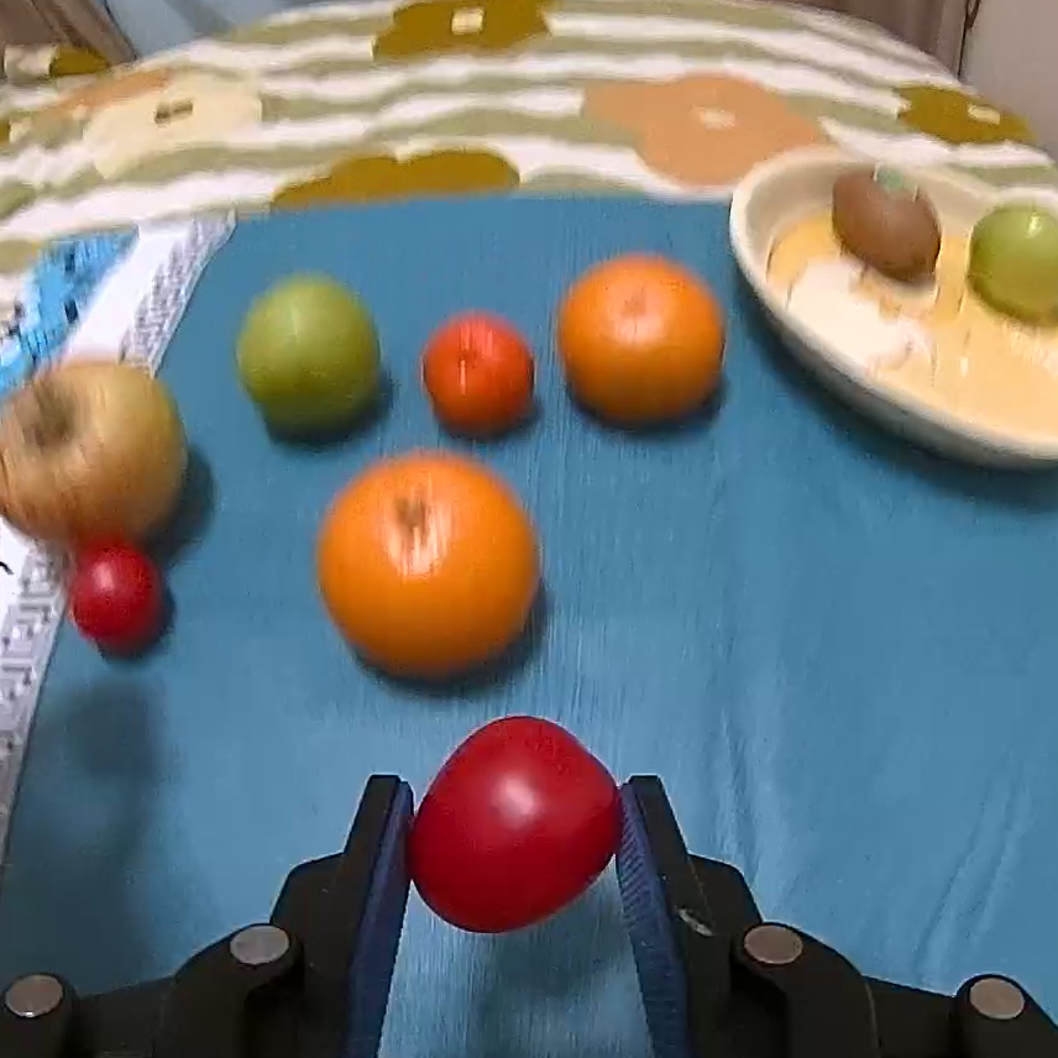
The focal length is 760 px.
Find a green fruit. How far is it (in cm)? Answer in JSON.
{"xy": [310, 366], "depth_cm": 23.6}
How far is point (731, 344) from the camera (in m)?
0.279
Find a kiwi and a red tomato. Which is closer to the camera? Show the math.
Kiwi: pixel (888, 226), depth ≈ 27.0 cm
Red tomato: pixel (517, 823), depth ≈ 10.6 cm
Compare the depths: 10.6 < 27.0
Answer: red tomato
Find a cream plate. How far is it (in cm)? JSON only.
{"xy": [791, 187], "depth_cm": 29.6}
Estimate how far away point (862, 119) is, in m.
0.714
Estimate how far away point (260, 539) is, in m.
0.250
